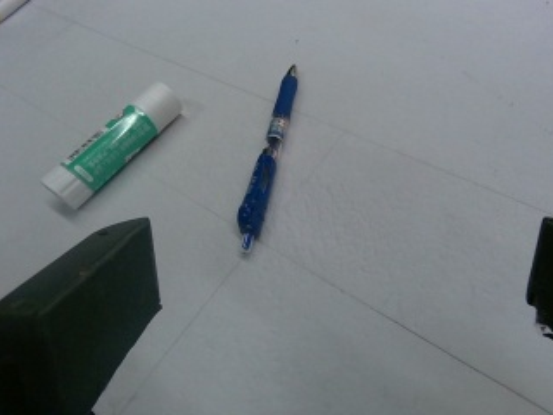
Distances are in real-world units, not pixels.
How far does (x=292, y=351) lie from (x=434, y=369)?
63mm

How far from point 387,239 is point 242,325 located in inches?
3.40

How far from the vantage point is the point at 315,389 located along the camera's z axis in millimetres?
164

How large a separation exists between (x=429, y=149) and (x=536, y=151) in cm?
6.1

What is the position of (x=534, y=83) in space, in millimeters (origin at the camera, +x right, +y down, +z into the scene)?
(173, -83, 237)

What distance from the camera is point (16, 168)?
27.5 centimetres

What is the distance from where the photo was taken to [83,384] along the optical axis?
66 millimetres

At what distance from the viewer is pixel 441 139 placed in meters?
0.225

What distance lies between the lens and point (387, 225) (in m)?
0.200

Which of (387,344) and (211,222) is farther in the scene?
(211,222)

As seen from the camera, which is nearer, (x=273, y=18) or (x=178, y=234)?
(x=178, y=234)

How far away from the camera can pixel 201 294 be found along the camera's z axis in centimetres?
19.8

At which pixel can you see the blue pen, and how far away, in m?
[265, 170], 0.220 m

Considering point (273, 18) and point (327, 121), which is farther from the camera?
point (273, 18)

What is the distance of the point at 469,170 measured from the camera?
210 mm

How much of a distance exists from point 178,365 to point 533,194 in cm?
20.4

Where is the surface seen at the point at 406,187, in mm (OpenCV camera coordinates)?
(75, -11, 211)

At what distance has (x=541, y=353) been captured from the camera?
154 millimetres
